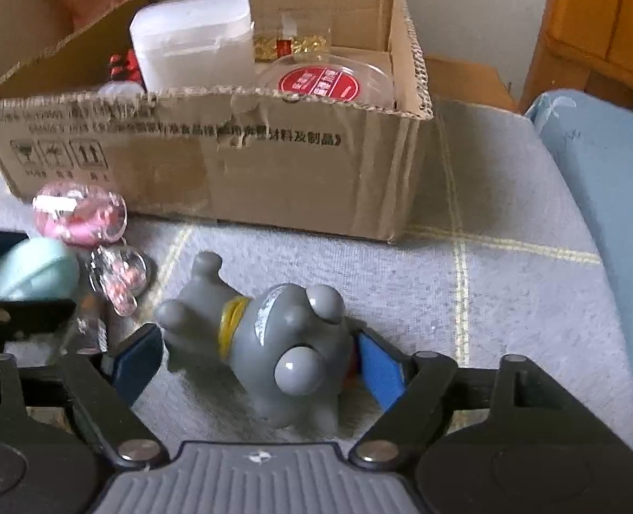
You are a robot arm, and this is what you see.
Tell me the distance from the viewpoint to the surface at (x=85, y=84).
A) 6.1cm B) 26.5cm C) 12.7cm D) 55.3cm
B
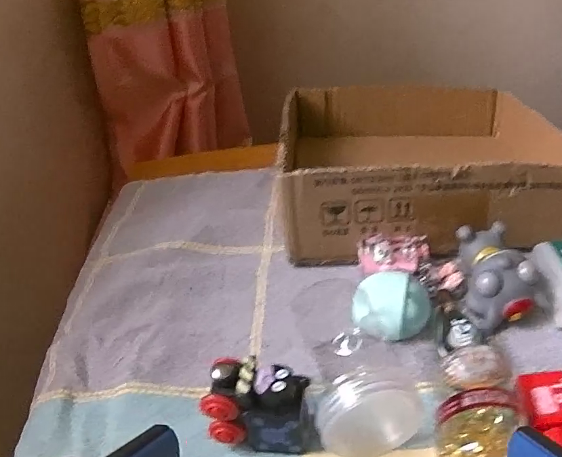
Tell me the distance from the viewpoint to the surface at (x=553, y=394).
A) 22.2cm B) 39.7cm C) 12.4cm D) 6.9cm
A
